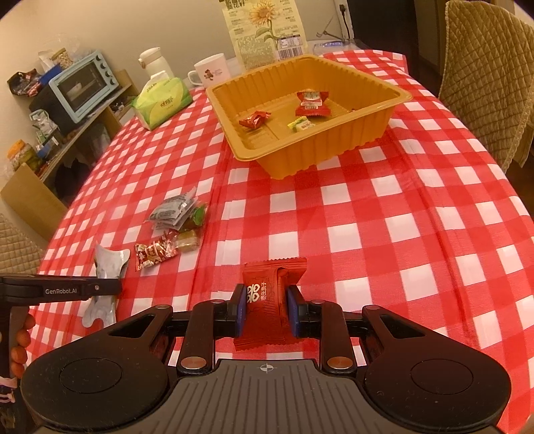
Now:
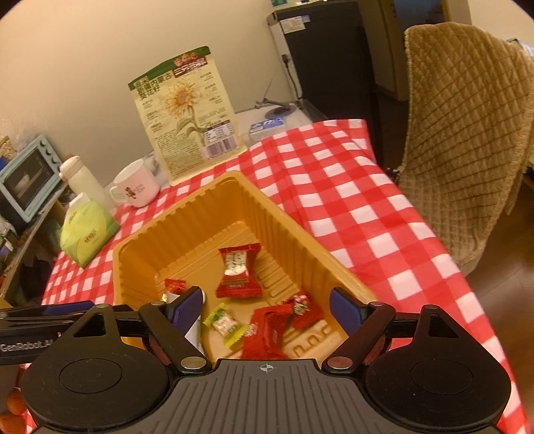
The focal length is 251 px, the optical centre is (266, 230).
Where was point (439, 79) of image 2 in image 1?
[470, 43]
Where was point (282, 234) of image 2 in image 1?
[348, 79]
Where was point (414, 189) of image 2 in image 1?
hidden
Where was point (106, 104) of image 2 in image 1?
[169, 27]
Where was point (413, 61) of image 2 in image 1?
[450, 27]
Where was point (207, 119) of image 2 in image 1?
[282, 31]
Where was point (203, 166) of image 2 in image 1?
hidden
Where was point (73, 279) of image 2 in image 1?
[137, 140]
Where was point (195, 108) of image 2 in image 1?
[273, 22]
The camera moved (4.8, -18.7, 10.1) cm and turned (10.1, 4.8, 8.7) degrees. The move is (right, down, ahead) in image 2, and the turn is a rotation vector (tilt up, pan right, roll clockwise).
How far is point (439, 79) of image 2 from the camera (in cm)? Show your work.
Match in image 1: (470, 43)
Lens distortion: too large to triangulate
Depth ≈ 44.9 cm
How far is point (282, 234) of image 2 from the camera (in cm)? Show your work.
Match in image 1: (348, 79)
Lens distortion: too large to triangulate
Depth ≈ 25.4 cm
